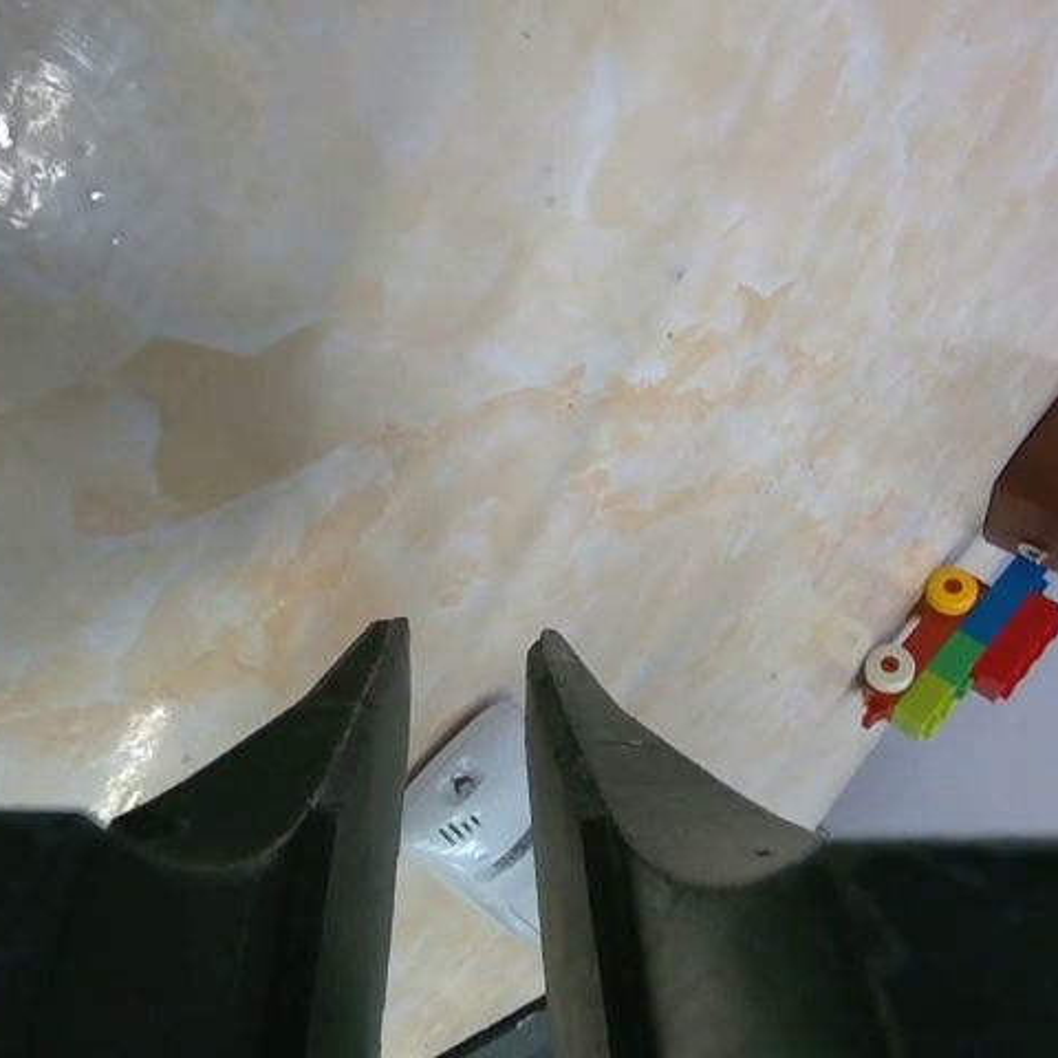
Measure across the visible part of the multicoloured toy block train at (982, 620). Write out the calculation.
Real size: about 14.1 cm
Edge pixels: (897, 727), (1038, 551)
Size in pixels = sqrt((1038 - 897)^2 + (727 - 551)^2) = 226 px
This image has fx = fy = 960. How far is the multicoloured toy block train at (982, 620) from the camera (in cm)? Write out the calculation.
Depth = focal length * real size / size in pixels = 960 * 14.1 / 226 = 59.9 cm
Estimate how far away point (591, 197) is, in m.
0.168
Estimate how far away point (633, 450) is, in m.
0.229
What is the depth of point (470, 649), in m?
0.224
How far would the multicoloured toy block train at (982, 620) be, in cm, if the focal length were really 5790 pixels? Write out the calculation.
Depth = focal length * real size / size in pixels = 5790 * 14.1 / 226 = 361.2 cm
